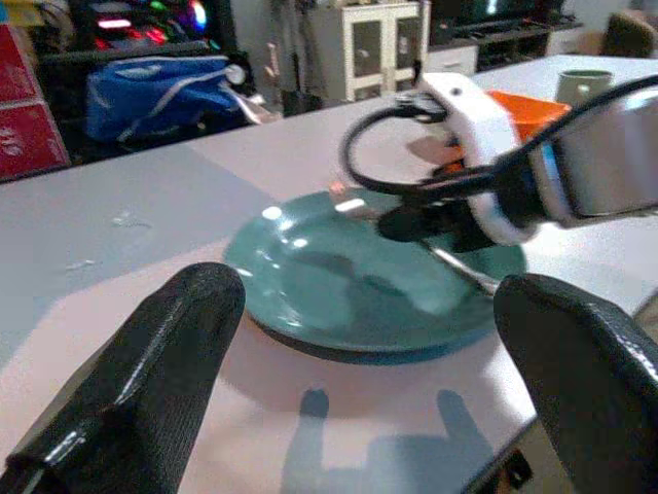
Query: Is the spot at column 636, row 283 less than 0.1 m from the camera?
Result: no
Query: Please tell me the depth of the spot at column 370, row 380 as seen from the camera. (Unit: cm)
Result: 24.9
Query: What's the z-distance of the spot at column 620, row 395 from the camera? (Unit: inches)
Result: 2.4
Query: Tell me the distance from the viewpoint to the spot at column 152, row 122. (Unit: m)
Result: 0.777
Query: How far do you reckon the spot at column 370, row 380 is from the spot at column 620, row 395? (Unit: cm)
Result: 19.6
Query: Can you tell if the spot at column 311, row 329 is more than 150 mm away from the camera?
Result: yes
